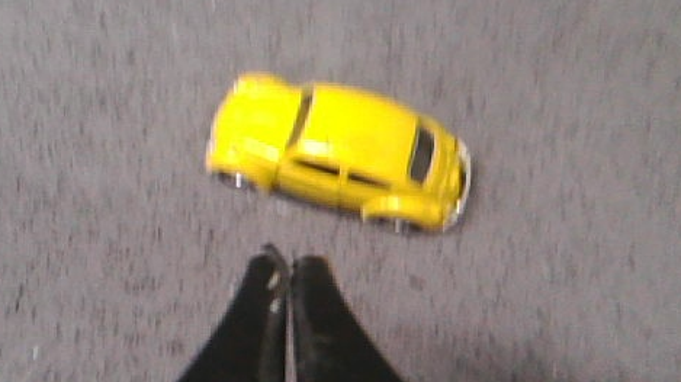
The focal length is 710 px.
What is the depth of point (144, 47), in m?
0.34
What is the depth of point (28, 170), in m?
0.31
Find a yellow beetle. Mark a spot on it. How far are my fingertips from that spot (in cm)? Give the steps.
Where the fingertips would meet: at (291, 305), depth ≈ 11.7 cm
Yellow beetle: at (337, 145), depth ≈ 27.3 cm
Forward = object depth - fingertip depth = 27.3 - 11.7 = 15.6 cm
Right of the fingertips ≈ 1.9 cm
Down from the fingertips ≈ -1.9 cm
Distance = √(forward² + right² + down²) = √(15.6² + 1.9² + (-1.9)²) = 15.8 cm
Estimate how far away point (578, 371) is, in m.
0.27
